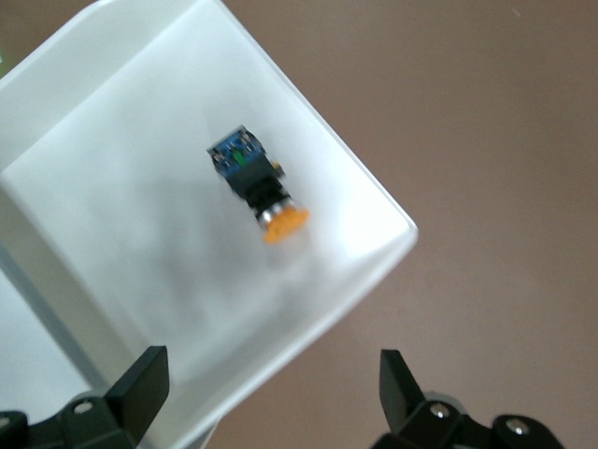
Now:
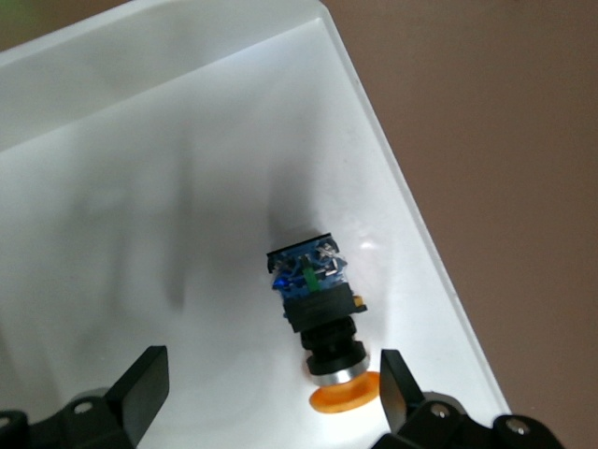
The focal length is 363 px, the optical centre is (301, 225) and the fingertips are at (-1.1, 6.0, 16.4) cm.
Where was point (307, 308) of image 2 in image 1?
[241, 177]
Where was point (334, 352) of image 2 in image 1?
[267, 200]
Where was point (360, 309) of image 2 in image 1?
[276, 168]
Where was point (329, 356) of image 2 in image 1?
[264, 203]
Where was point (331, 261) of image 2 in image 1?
[249, 143]
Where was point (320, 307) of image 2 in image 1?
[249, 174]
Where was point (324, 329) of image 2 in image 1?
[257, 188]
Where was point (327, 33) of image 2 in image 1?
[215, 4]
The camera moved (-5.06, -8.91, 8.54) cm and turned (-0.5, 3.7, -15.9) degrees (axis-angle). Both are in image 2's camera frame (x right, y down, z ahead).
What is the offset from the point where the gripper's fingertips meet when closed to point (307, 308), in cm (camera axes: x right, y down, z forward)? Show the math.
Same point in image 1: (241, 177)
Lens distortion: small
With the camera's turn undone = (241, 177) rotated by (0.5, -3.7, 15.9) degrees = (233, 155)
Parallax in y = 155 − 308 = -153 px
Pixels from centre = 155 − 225 = -70 px
Depth = (focal length × move down − pixels from centre × move ahead) ÷ parallax = (363 × (-8.91) − (-70) × 8.54) ÷ (-153) = (-3234.33 − (-597.8)) ÷ (-153) = -2636.53 ÷ (-153) = 17.2 cm
Right of the camera = (x − centre x) × depth ÷ focal length = (307 − 301) × 17.2 ÷ 363 = 0.3 cm
Down from the camera = (y − centre y) × depth ÷ focal length = (308 − 225) × 17.2 ÷ 363 = 3.9 cm
Offset = (right, down, depth) − fingertips = (0.3, 3.9, 17.2) − (-1.1, 6.0, 16.4) = (1.4, -2.1, 0.8) cm
If I closed now, would that point be between the fingertips? no
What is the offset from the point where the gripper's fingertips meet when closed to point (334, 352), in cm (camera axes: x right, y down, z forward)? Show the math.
Same point in image 1: (267, 200)
Lens distortion: small
With the camera's turn undone = (267, 200) rotated by (0.5, -3.7, 15.9) degrees = (252, 185)
Parallax in y = 185 − 352 = -167 px
Pixels from centre = 185 − 225 = -40 px
Depth = (focal length × move down − pixels from centre × move ahead) ÷ parallax = (363 × (-8.91) − (-40) × 8.54) ÷ (-167) = (-3234.33 − (-341.6)) ÷ (-167) = -2892.73 ÷ (-167) = 17.3 cm
Right of the camera = (x − centre x) × depth ÷ focal length = (334 − 301) × 17.3 ÷ 363 = 1.6 cm
Down from the camera = (y − centre y) × depth ÷ focal length = (352 − 225) × 17.3 ÷ 363 = 6.1 cm
Offset = (right, down, depth) − fingertips = (1.6, 6.1, 17.3) − (-1.1, 6.0, 16.4) = (2.7, 0.1, 0.9) cm
If I closed now, would that point be between the fingertips? maybe
